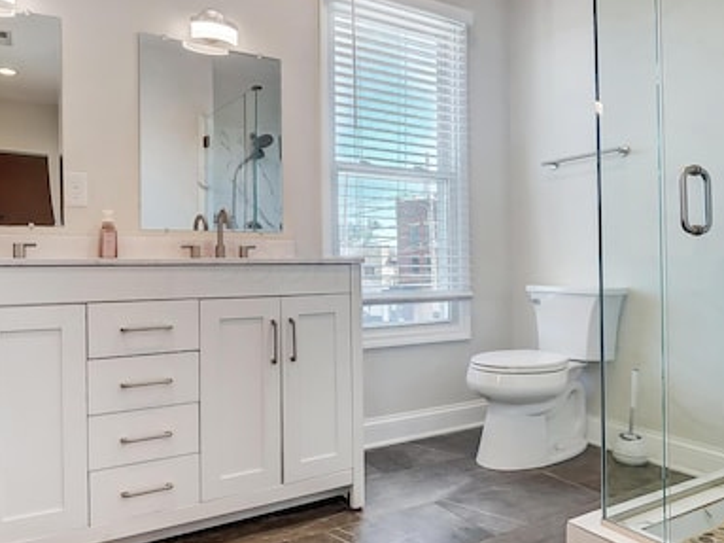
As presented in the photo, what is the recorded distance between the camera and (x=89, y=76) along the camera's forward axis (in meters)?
2.10

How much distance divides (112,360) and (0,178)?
0.82 m

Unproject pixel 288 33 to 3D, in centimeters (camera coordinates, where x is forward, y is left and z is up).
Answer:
(256, 32, 103)

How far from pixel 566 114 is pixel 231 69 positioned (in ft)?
5.46

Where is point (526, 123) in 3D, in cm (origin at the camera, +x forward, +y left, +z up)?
(322, -87, 78)

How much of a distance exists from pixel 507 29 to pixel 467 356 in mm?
1792

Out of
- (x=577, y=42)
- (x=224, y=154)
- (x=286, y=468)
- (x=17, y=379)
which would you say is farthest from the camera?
(x=577, y=42)

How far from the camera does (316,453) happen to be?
2.02 metres

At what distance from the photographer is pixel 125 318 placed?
1.68 meters

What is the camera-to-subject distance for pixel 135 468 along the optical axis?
5.57ft

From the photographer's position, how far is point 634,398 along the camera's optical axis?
2147 millimetres

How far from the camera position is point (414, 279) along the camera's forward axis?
296 cm

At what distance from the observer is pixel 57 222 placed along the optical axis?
2.03m

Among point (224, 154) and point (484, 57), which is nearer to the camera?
point (224, 154)

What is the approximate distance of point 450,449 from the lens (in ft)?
9.12

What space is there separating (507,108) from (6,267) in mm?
2622

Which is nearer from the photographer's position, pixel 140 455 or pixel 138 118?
pixel 140 455

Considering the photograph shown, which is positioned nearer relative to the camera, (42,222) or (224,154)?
(42,222)

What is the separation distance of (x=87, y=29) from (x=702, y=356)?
250 cm

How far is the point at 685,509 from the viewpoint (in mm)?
1836

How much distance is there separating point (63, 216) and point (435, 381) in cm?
188

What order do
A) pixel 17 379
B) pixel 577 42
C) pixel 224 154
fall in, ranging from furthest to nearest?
pixel 577 42
pixel 224 154
pixel 17 379

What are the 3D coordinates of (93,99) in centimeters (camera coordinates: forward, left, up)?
(211, 98, 63)
